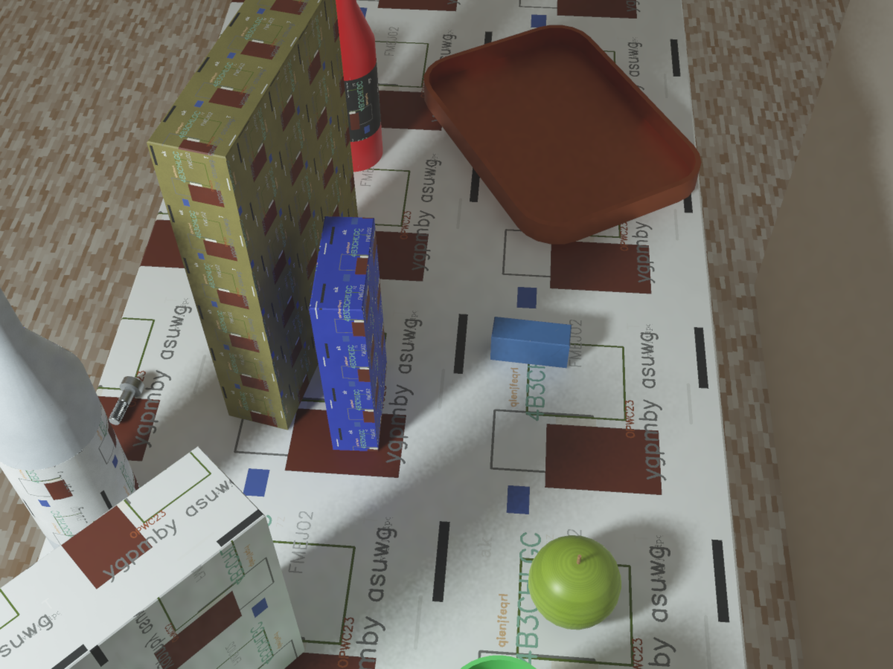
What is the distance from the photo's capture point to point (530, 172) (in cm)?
107.2

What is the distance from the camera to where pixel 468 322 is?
3.137 feet

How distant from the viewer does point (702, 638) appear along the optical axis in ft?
2.534

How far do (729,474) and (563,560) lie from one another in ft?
3.770

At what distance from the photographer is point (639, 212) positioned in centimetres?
103.1

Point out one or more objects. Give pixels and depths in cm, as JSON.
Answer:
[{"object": "bolt", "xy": [129, 392], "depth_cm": 89.5}]

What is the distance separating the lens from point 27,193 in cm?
225.7

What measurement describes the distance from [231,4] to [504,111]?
0.375 metres

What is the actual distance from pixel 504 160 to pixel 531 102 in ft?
0.316

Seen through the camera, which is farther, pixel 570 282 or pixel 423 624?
pixel 570 282

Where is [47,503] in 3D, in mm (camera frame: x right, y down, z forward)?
(-272, 115, 725)

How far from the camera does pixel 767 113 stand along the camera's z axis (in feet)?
7.872

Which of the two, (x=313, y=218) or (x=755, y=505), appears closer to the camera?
(x=313, y=218)

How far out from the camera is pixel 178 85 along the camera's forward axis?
2.475 metres

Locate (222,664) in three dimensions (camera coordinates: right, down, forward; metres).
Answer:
(-0.144, 0.212, 0.683)

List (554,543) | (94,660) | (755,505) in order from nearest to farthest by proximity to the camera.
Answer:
(94,660) < (554,543) < (755,505)

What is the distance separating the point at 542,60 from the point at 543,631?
0.664 metres

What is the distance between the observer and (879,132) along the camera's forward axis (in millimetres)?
1411
